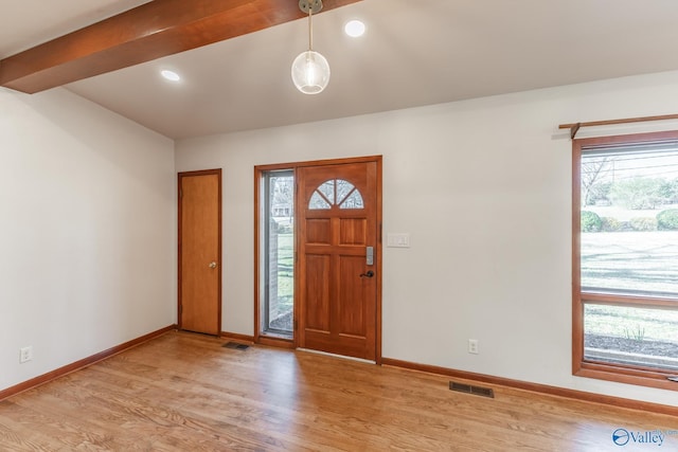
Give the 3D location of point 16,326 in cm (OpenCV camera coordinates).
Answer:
(-272, 85, 243)

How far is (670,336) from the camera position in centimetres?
220

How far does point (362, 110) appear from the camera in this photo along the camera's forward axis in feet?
9.41

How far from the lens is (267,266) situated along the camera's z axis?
138 inches

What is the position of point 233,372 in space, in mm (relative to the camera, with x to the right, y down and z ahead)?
(-1006, 1395, 2754)

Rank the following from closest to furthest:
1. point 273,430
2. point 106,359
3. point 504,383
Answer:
point 273,430 < point 504,383 < point 106,359

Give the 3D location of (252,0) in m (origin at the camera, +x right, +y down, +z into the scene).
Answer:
(-0.45, -1.17, 1.50)

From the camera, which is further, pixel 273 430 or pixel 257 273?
pixel 257 273

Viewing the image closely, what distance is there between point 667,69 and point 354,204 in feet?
8.44

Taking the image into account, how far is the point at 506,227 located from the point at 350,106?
1.81 metres

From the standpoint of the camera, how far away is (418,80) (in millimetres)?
2406

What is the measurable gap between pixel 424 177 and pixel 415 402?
1928 mm

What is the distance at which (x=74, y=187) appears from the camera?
2840 mm

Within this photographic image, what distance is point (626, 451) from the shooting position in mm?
1797

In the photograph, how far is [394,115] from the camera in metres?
2.83

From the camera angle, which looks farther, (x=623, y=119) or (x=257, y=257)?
(x=257, y=257)

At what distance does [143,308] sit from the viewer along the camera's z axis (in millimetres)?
3508

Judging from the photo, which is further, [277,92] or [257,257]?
[257,257]

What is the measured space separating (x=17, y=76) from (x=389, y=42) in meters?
2.84

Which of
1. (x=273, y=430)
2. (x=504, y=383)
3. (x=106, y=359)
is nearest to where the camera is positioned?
(x=273, y=430)

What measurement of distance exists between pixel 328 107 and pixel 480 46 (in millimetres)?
1376

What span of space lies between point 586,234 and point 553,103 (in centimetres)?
111

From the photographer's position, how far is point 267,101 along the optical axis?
2.80m
